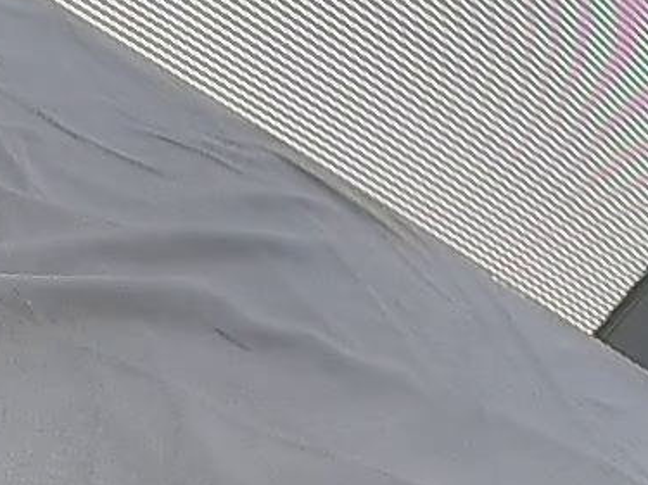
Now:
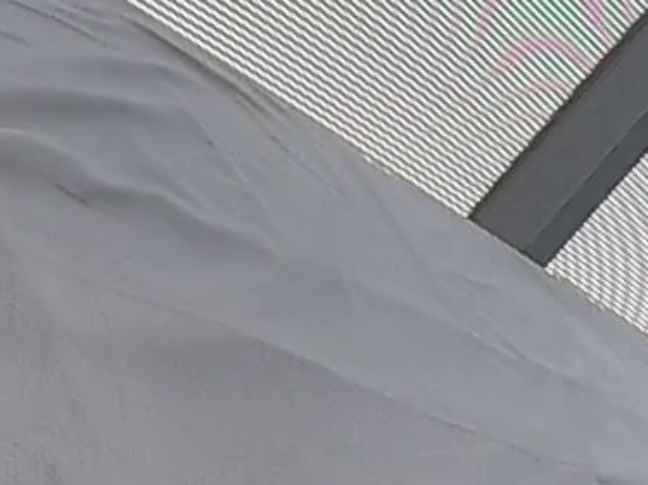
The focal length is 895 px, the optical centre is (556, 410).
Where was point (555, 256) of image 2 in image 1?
out of view
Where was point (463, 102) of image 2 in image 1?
[589, 219]
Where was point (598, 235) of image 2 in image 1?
out of view
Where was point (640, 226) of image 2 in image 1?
out of view
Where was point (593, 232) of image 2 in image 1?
out of view
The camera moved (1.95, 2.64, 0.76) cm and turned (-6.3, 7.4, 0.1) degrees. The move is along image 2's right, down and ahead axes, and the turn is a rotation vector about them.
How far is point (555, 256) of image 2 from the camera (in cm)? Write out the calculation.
Same point in image 1: out of view, so can't triangulate
Depth by eye ~ 159.8 cm
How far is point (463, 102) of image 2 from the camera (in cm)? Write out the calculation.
Same point in image 1: (589, 219)
Lens distortion: too large to triangulate
Depth by eye ~ 141.1 cm
